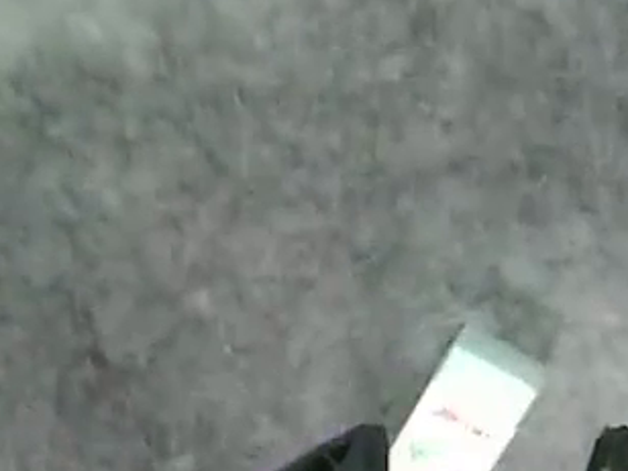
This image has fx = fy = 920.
1. Checking: how far is the spot at pixel <9, 231> from the spot at pixel <527, 164>?
A. 3 cm B. 5 cm C. 7 cm D. 10 cm
D
2. How far away from the viewer does the spot at pixel <451, 315> sit?
A. 5 cm B. 16 cm C. 3 cm D. 9 cm
B
3. Between the spot at pixel <527, 164> and the spot at pixel <9, 231>, what's closest to the camera?
A. the spot at pixel <527, 164> B. the spot at pixel <9, 231>
A
4. Give the depth of the spot at pixel <516, 100> relative to the camera.
A. 8 cm B. 15 cm
B
